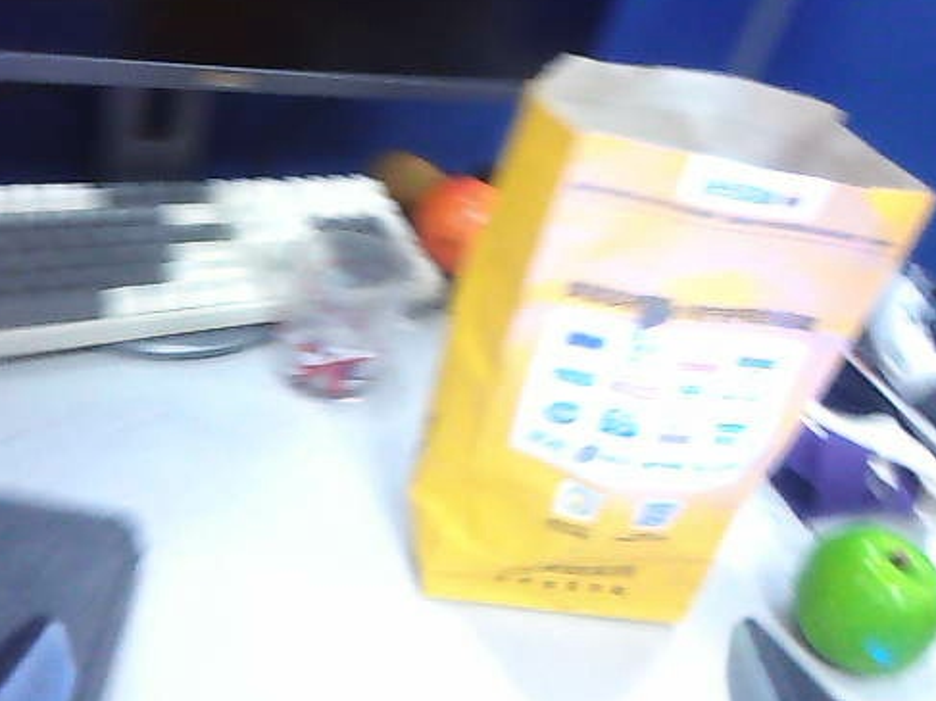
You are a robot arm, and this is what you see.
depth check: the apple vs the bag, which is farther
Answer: the apple
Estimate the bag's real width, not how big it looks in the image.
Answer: 167 millimetres
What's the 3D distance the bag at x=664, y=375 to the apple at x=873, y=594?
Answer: 205 millimetres
